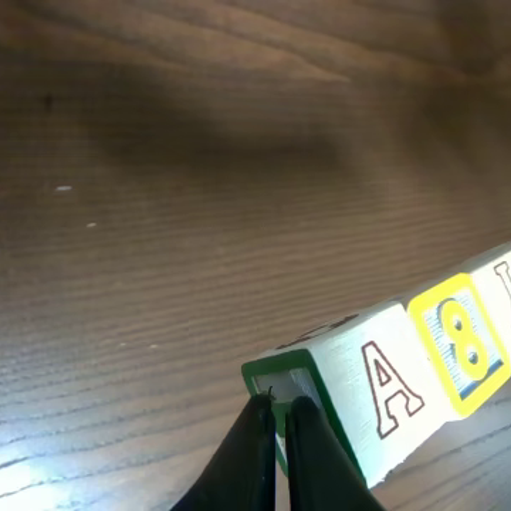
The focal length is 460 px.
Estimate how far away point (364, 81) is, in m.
0.28
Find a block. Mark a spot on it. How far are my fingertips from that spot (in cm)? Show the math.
Where the fingertips would meet: at (278, 419), depth ≈ 9.5 cm
Block: at (403, 364), depth ≈ 10.1 cm
Forward = object depth − fingertip depth = 10.1 − 9.5 = 0.6 cm
Right of the fingertips ≈ 2.8 cm
Down from the fingertips ≈ -1.0 cm
Distance = √(forward² + right² + down²) = √(0.6² + 2.8² + (-1.0)²) = 3.0 cm
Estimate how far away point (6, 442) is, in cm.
17.3
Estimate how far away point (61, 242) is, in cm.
18.5
